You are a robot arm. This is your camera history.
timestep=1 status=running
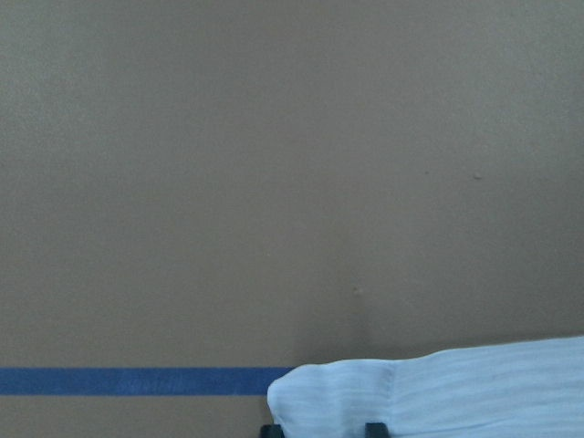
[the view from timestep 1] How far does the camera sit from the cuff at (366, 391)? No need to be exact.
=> 15 cm
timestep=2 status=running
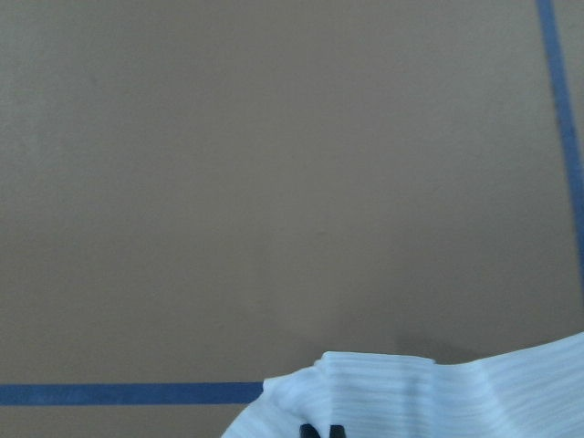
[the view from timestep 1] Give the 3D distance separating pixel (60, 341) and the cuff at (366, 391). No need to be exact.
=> 12 cm
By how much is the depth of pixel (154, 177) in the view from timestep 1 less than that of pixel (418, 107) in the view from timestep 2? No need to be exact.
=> 6 cm
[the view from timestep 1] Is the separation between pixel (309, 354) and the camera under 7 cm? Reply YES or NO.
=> NO
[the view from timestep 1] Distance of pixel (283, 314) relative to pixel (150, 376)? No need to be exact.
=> 6 cm
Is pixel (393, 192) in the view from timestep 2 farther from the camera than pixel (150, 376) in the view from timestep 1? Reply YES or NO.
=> YES
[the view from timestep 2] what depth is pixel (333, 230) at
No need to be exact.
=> 23 cm
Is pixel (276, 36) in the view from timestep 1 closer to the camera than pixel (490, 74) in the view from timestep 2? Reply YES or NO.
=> YES
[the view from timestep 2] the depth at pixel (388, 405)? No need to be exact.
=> 20 cm
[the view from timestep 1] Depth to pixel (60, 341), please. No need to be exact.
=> 17 cm
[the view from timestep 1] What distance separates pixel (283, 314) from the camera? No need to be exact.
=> 17 cm
